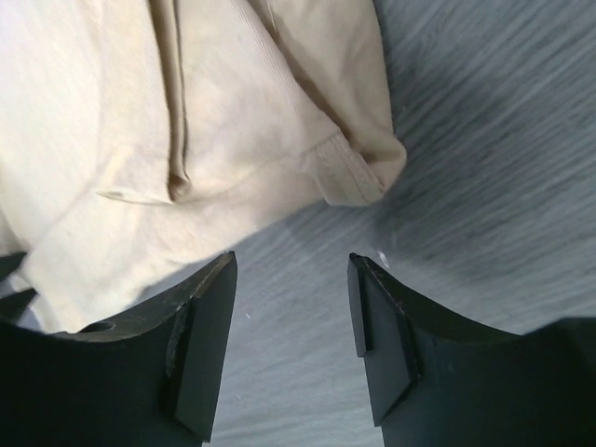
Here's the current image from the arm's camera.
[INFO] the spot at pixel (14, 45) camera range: 270 millimeters.
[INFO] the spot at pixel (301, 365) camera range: 220 millimeters.
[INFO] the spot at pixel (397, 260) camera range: 153 millimeters.
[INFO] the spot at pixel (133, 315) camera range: 85 millimeters.
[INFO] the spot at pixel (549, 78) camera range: 101 millimeters.
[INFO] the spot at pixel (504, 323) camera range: 137 millimeters.
